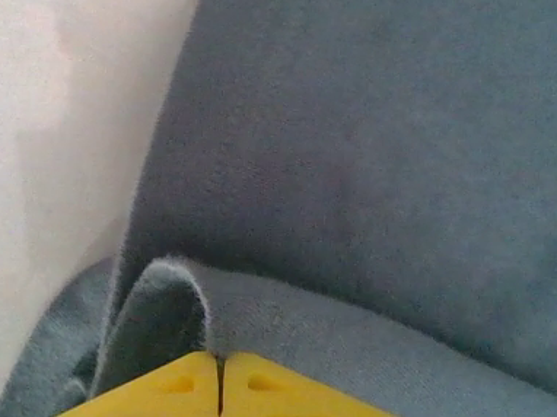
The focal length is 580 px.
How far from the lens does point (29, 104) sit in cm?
12.6

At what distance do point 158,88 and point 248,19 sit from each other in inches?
1.07

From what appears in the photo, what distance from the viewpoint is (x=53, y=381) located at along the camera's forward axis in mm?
143

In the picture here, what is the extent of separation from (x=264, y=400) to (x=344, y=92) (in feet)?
0.29

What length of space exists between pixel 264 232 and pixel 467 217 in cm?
5.7

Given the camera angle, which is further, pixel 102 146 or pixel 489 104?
pixel 489 104

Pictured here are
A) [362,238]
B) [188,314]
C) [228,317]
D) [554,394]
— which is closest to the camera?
[228,317]

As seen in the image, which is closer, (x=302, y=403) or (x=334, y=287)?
(x=302, y=403)

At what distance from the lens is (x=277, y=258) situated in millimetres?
150

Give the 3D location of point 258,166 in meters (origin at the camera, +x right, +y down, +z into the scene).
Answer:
(-0.005, -0.010, 0.143)

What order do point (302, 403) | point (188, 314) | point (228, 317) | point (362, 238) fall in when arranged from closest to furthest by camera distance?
1. point (302, 403)
2. point (228, 317)
3. point (188, 314)
4. point (362, 238)

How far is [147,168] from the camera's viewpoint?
0.14 m

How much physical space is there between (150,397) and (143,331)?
0.05m

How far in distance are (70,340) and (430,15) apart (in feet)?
0.40

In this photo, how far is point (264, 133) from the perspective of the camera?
0.464ft

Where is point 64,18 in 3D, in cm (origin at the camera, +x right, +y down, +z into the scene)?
(-4.8, -4.3, 12.3)

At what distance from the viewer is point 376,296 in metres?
0.16

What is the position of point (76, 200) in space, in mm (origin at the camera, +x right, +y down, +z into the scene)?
(-49, -2, 136)

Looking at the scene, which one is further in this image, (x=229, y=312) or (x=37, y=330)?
(x=37, y=330)

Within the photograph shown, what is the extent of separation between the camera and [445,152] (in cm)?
15.6

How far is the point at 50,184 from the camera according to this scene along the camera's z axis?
133 millimetres

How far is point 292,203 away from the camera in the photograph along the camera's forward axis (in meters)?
0.15
